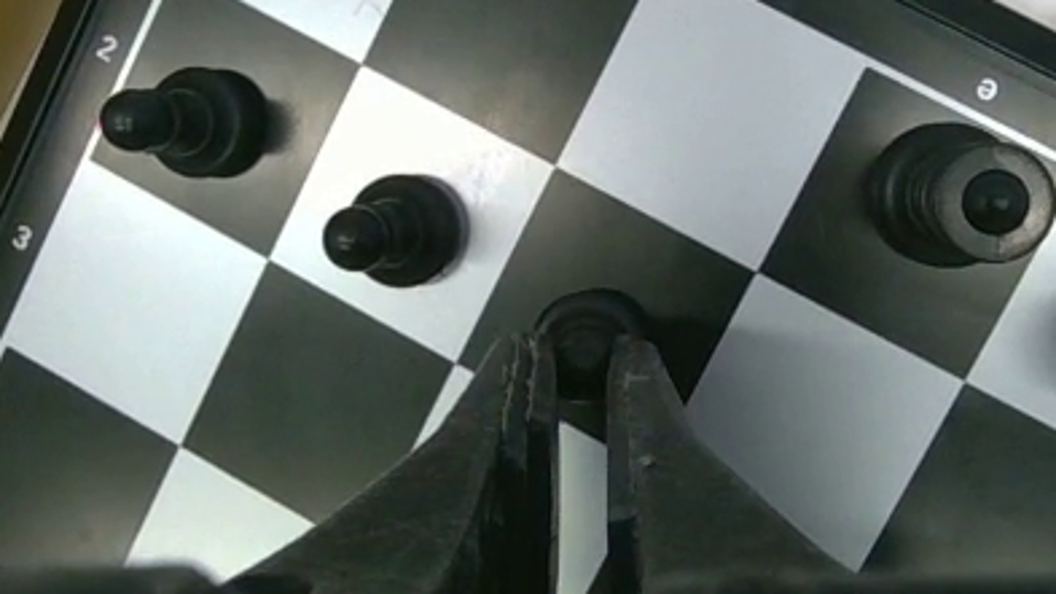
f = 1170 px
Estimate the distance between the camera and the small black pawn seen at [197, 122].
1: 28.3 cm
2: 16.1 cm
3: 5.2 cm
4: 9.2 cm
2
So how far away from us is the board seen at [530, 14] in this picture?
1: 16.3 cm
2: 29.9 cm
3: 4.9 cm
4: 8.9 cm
1
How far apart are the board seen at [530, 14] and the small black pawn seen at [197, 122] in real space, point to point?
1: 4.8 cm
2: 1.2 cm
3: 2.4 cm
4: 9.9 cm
1
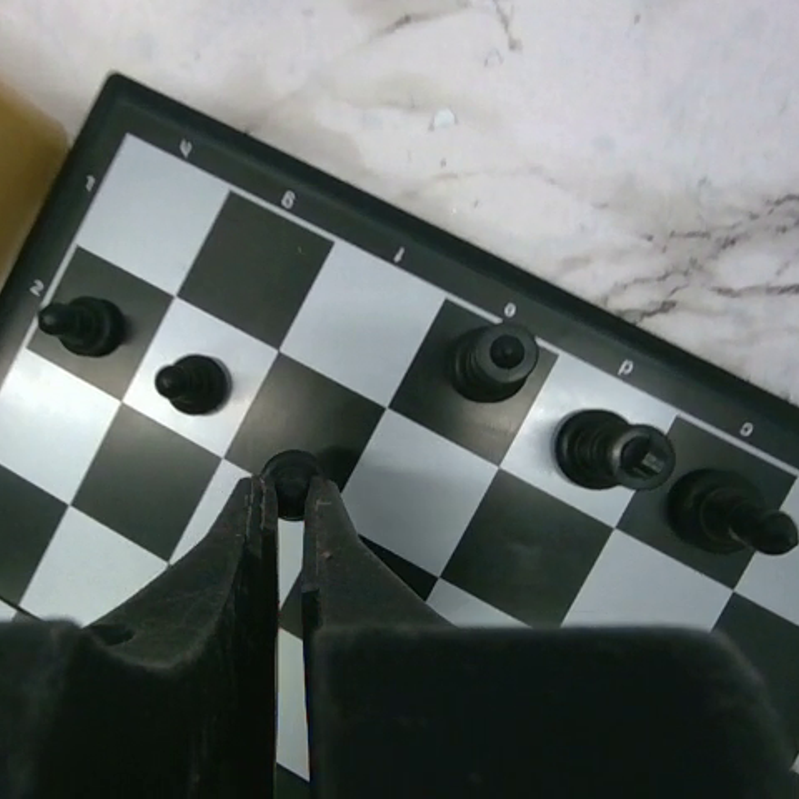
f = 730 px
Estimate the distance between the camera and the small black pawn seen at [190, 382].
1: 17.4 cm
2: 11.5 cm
1
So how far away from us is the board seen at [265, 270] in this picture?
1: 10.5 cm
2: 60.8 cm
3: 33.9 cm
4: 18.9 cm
4
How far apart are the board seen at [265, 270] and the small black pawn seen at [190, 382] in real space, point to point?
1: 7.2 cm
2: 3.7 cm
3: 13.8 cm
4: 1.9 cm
2
